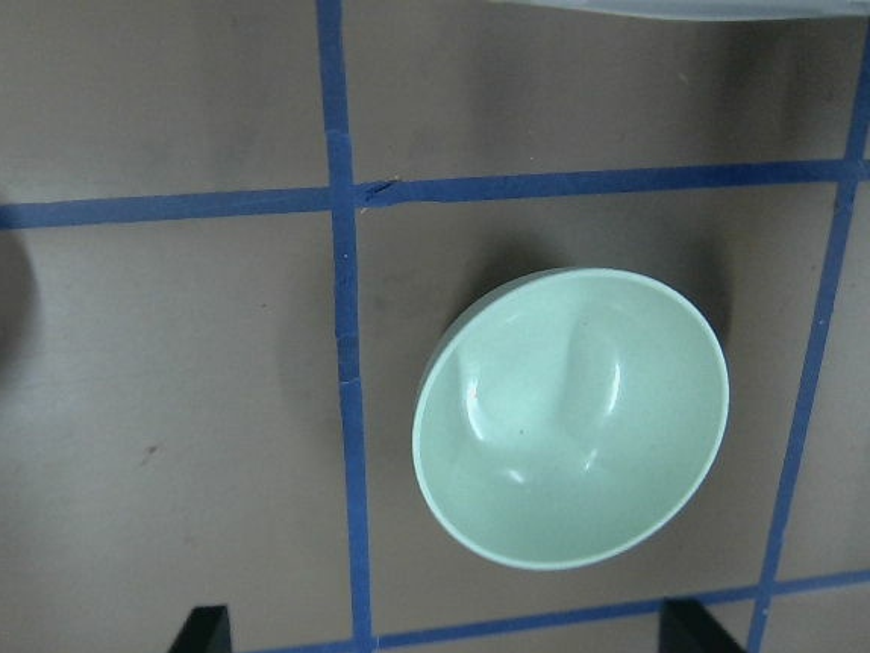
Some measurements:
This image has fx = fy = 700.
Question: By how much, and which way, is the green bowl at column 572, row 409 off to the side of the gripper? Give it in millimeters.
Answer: Roughly 77 mm to the right.

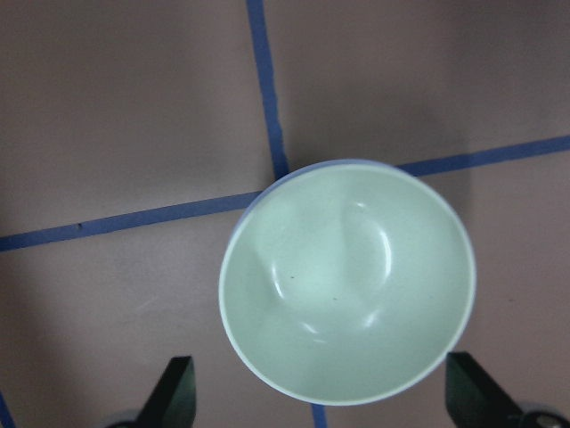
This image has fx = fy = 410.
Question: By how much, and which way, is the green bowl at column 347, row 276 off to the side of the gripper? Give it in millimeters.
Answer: Roughly 30 mm to the right.

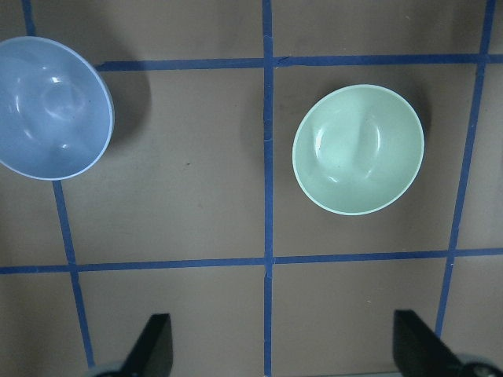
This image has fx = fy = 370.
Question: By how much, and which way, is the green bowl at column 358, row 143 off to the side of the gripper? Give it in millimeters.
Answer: Roughly 109 mm to the right.

